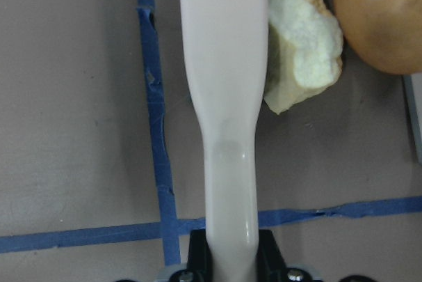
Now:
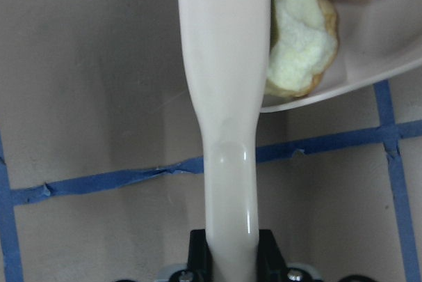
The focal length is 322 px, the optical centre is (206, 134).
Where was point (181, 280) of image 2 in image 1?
on the gripper
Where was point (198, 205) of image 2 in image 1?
[352, 248]
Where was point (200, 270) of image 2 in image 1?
on the gripper
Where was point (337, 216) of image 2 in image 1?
out of view
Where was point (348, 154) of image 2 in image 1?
out of view
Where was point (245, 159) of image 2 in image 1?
moved
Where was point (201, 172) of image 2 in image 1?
[357, 216]
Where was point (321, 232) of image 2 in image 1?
out of view
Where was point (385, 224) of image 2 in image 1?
out of view
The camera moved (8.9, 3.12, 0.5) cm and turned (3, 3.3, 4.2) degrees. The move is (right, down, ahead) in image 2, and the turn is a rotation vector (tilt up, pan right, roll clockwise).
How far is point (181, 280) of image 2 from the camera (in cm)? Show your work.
Same point in image 1: it moves with the camera, so can't triangulate
Depth by eye ≈ 11.1 cm
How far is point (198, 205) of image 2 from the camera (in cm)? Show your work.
Same point in image 1: (352, 248)
Lens distortion: small
Without the rotation = (352, 248) rotated by (-3, -3.3, -4.2) degrees = (341, 254)
Disparity in x = 341 − 198 = 143 px
Pixels from centre = 341 − 206 = 135 px
Depth = (focal length × move right − pixels from centre × move ahead) / disparity = (322 × 8.9 − 135 × 0.5) / 143 = (2865.8 − 67.5) / 143 = 2798.3 / 143 = 19.6 cm
